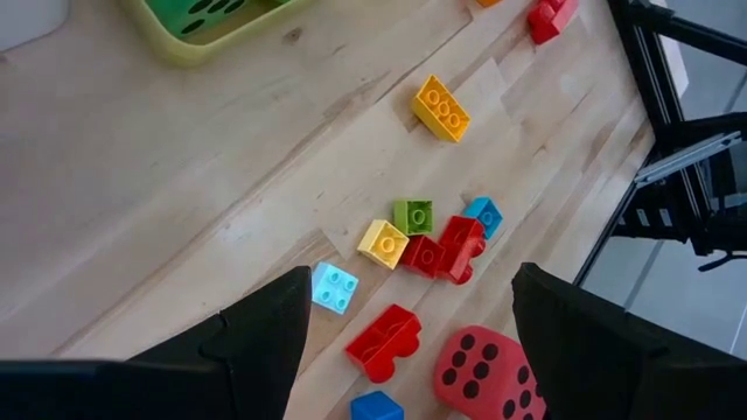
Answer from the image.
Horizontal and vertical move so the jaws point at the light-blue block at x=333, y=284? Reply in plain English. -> To center the light-blue block at x=333, y=284 on the tool axis, the gripper moves 5 centimetres to the left and 10 centimetres down.
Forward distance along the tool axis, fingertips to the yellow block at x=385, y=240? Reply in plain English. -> Depth-wise, along the approach, the yellow block at x=385, y=240 lies in front of the fingers by 21 centimetres.
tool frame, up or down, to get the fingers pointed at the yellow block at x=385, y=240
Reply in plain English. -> To aim directly at the yellow block at x=385, y=240, the end effector must shift, in its own frame, down.
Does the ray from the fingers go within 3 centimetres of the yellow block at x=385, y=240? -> no
